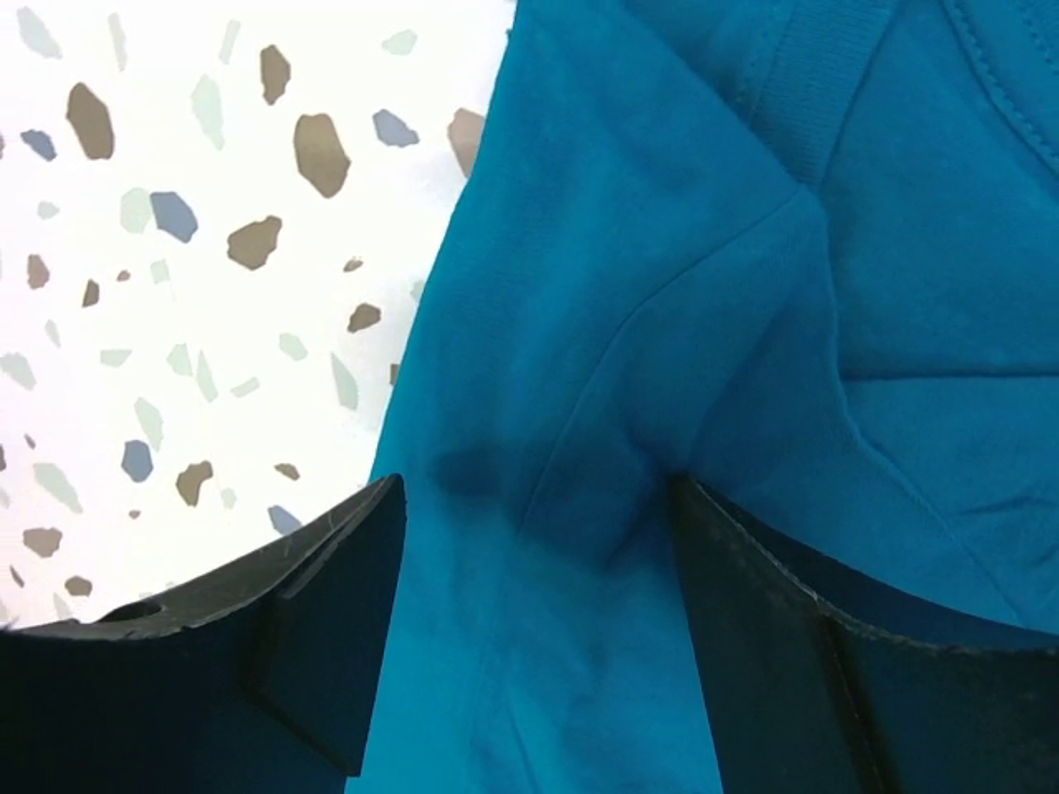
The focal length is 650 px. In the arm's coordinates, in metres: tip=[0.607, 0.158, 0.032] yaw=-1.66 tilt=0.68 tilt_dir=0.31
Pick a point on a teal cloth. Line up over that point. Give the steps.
Teal cloth: at (748, 257)
Spot straight below the gripper: (541, 479)
Error right in the image ≈ 0.043 m
Error up in the image ≈ 0.052 m
Image right, in the arm's axes = (cos(yaw), sin(yaw)) = (cos(-1.66), sin(-1.66)) = (-0.089, -0.996)
Image up, in the arm's axes = (-sin(yaw), cos(yaw)) = (0.996, -0.089)
Move = error right × image right + error up × image up = 0.043 × (-0.089, -0.996) + 0.052 × (0.996, -0.089) = (0.048, -0.047) m
Target = tip + move = (0.607, 0.158) + (0.048, -0.047) = (0.655, 0.111) m
Length of the move = √(0.048² + (-0.047)²) = 0.067 m
Lined up before moving (within 0.02 m)? 0.067 ≥ 0.02, so no
